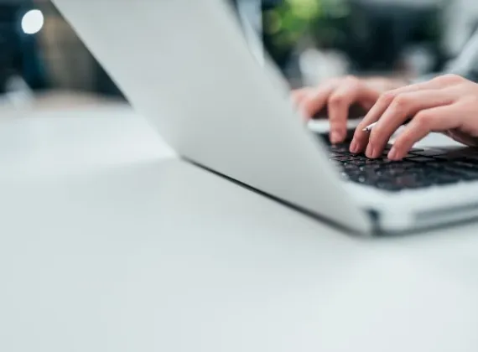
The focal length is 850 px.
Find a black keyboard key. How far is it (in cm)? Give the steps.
Pixel: (428, 152)
Endpoints: (410, 152), (445, 152)
Size in the image = 445 - 410 = 35 px
Actual size ≈ 2.4 cm
Depth = focal length * actual size / size in the image = 850 * 2.4 / 35 = 58.3 cm
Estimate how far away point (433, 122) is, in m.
0.542
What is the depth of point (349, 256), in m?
0.446
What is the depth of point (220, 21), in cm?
44.9
